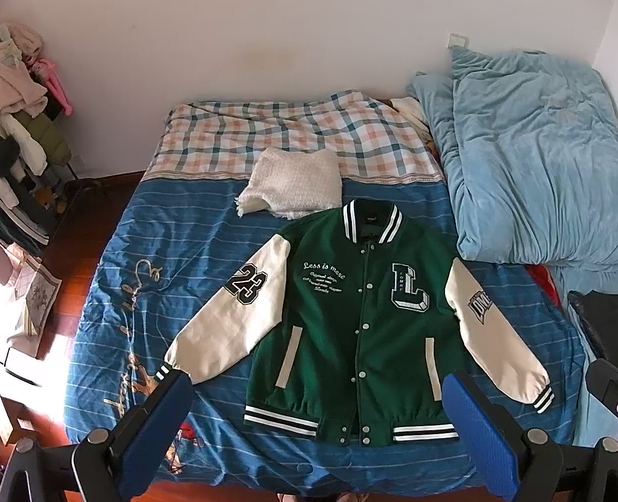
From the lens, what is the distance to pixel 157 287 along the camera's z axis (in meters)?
0.821

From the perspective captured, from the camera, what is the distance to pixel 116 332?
28.25 inches

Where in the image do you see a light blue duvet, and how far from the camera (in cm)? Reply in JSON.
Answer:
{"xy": [535, 168], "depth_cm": 79.2}

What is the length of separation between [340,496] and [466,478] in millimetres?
533

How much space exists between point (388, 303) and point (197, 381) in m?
0.532

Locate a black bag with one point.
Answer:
(611, 321)

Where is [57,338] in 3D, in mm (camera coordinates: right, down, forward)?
(-1362, 420, 1161)

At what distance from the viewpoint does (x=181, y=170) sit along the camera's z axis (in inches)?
42.68

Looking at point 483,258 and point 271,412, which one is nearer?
point 271,412

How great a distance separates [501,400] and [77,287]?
6.393 feet

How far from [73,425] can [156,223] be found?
0.704 metres

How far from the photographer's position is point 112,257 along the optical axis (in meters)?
0.854

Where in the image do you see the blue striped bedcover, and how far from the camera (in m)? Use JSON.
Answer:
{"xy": [175, 262], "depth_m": 0.866}

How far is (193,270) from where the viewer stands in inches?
33.64

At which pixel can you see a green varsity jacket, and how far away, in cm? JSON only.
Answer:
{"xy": [357, 321], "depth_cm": 75.8}

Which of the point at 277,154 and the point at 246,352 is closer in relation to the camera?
the point at 246,352

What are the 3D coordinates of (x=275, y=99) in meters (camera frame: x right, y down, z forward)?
(-0.162, -0.745, 1.348)

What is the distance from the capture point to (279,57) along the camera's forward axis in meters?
1.150

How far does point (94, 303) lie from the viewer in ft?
2.486

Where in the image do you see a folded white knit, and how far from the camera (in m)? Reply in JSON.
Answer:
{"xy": [293, 189], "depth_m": 0.955}

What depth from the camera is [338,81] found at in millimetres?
1256

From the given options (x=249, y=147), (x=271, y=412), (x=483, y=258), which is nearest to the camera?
(x=271, y=412)
